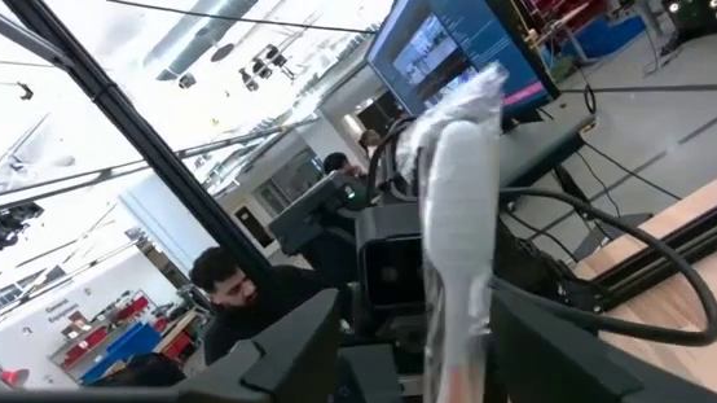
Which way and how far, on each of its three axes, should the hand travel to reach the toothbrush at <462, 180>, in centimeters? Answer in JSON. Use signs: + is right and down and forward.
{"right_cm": 0.7, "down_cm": -3.7, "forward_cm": -1.5}
